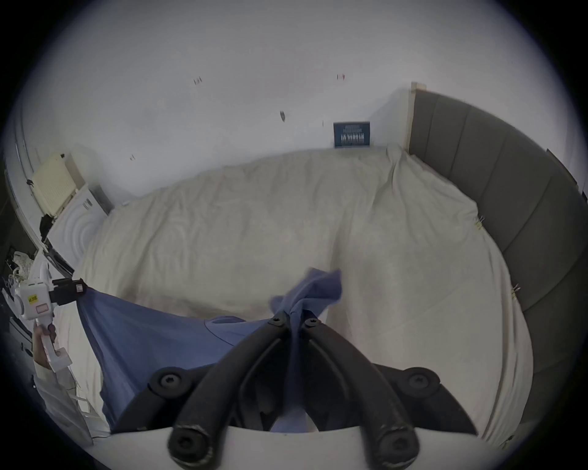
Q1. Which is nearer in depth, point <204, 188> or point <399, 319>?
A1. point <399, 319>

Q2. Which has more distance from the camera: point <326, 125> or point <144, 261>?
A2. point <326, 125>

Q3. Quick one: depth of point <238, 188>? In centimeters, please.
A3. approx. 58.0 cm

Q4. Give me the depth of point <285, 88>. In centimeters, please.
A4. approx. 56.0 cm

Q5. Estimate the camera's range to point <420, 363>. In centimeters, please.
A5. approx. 17.5 cm

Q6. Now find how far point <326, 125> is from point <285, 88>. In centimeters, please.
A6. approx. 24.9 cm

